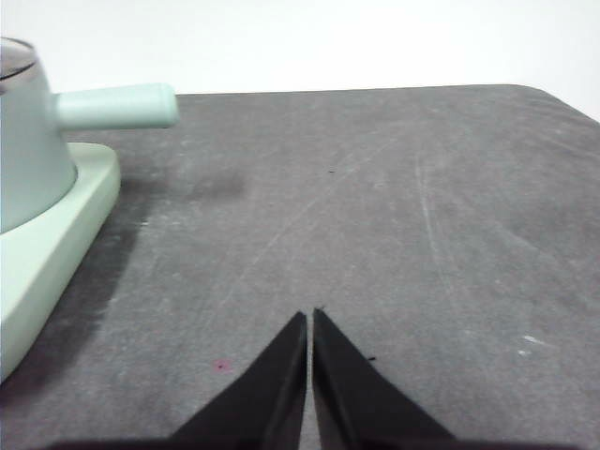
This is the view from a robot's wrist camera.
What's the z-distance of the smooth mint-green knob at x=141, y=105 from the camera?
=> The smooth mint-green knob at x=141, y=105 sits about 0.298 m away.
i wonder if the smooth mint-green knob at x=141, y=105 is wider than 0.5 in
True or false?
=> True
